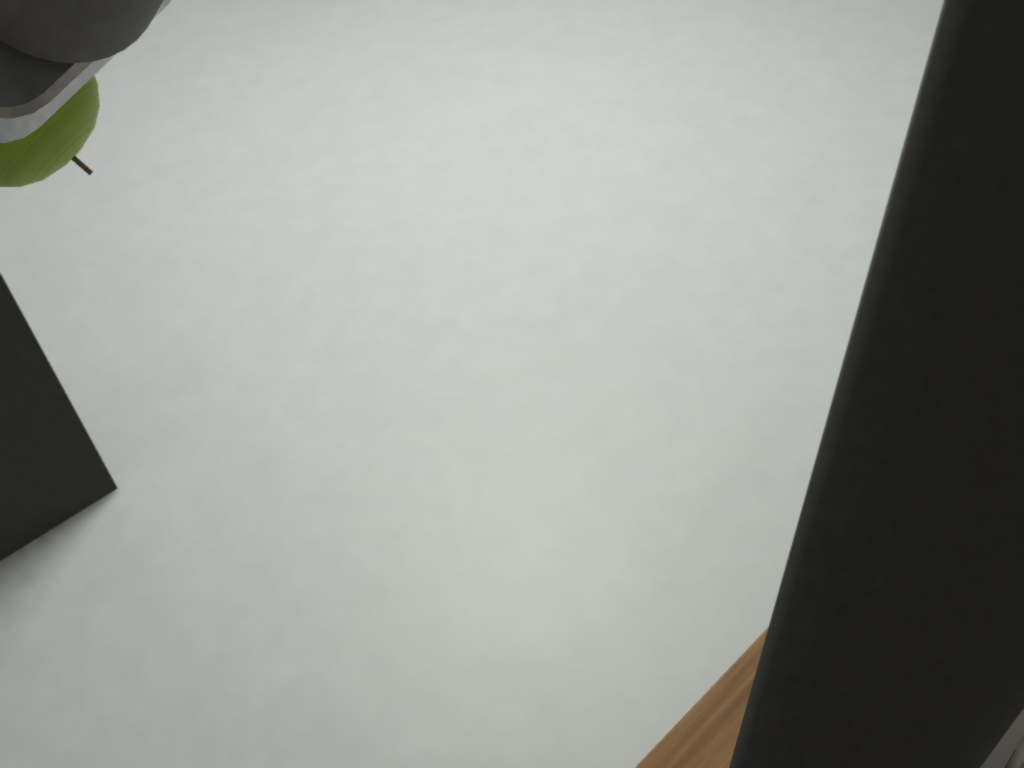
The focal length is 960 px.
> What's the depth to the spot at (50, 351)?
173.4 centimetres
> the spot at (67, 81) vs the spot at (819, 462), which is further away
The spot at (67, 81)
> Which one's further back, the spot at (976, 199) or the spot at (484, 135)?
The spot at (484, 135)
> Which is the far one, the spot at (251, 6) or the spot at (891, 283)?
The spot at (251, 6)
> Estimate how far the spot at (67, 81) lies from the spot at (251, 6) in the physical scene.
267.2 centimetres
